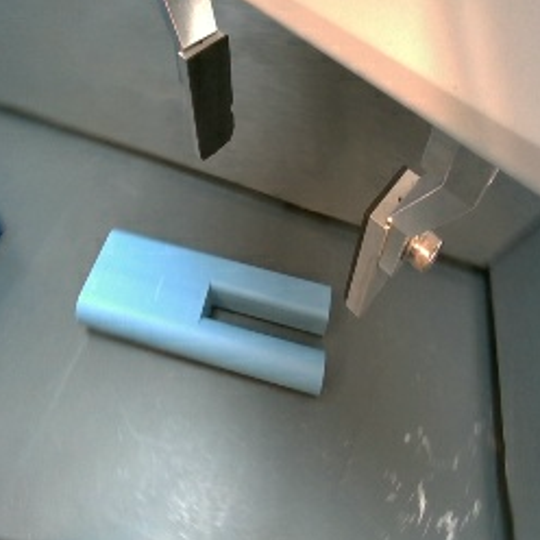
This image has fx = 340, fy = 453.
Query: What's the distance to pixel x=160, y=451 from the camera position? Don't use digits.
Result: Eighteen centimetres
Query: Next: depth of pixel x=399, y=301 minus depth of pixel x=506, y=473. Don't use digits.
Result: Six centimetres
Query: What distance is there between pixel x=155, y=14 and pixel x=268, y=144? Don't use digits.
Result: Twelve centimetres
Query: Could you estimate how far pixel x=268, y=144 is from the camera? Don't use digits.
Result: Twenty-six centimetres
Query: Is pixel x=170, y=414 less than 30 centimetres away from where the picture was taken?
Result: Yes
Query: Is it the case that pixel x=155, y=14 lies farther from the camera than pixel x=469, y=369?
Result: Yes
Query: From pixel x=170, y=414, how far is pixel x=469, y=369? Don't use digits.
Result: Nineteen centimetres
